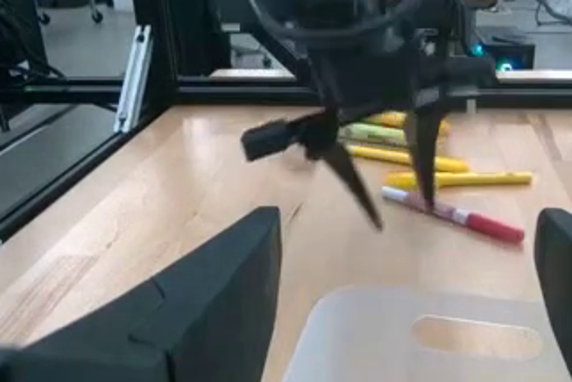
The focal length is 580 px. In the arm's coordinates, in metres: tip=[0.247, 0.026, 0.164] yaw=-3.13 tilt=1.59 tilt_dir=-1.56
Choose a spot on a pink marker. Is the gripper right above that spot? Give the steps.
Pink marker: at (460, 215)
Going straight down, the gripper lands: below the picture
Error right in the picture ≈ 0.086 m
Error up in the picture ≈ 0.337 m
Picture right, in the arm's axes = (cos(yaw), sin(yaw)) = (cos(-3.13), sin(-3.13)) = (-1.000, -0.012)
Picture up, in the arm's axes = (-sin(yaw), cos(yaw)) = (0.012, -1.000)
Move = error right · picture right + error up · picture up = 0.086 · (-1.000, -0.012) + 0.337 · (0.012, -1.000) = (-0.082, -0.338) m
Goal = tip + move = (0.247, 0.026) + (-0.082, -0.338) = (0.165, -0.312) m
Distance to move = √((-0.082)² + (-0.338)²) = 0.348 m
Lined up (within 0.02 m)? 0.348 ≥ 0.02, so no
